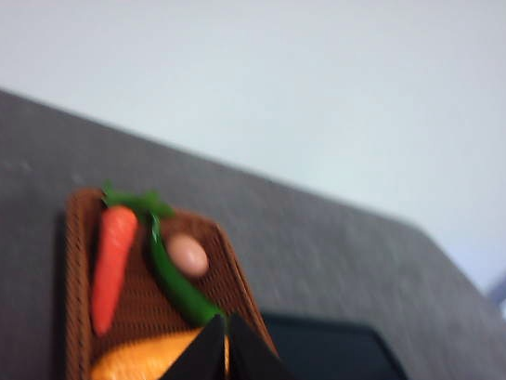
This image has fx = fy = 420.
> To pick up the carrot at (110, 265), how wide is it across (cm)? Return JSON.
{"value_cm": 2.9}
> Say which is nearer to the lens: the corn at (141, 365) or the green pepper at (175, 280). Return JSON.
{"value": "corn"}
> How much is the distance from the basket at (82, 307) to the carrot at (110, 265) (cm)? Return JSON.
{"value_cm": 8.0}
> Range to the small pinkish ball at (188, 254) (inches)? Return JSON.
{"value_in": 19.6}
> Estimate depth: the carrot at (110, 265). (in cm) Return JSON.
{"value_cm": 41.9}
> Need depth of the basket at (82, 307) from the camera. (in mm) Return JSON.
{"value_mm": 343}
